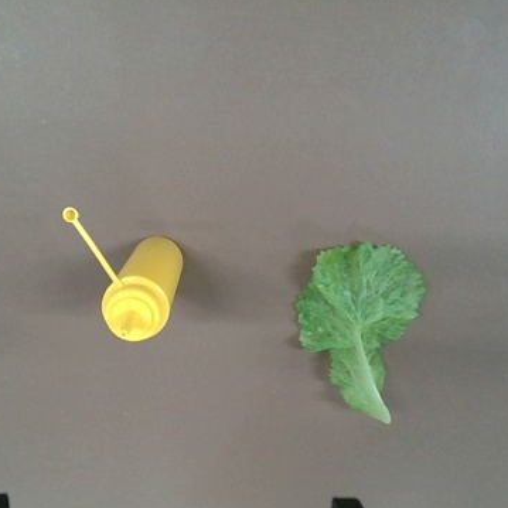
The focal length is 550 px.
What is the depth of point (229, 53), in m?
0.456
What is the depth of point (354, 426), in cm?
56.9
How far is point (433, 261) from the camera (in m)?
0.510
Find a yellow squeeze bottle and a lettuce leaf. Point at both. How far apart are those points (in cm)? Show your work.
Yellow squeeze bottle: pixel (137, 302), depth ~ 37.1 cm
Lettuce leaf: pixel (360, 300), depth ~ 50.2 cm
Difference in the image plane ~ 18.6 cm
Depth difference = 50.2 - 37.1 = 13.1 cm
Total distance = sqrt(difference in the image plane**2 + depth difference**2) = sqrt(18.6**2 + 13.1**2) = 22.8 cm
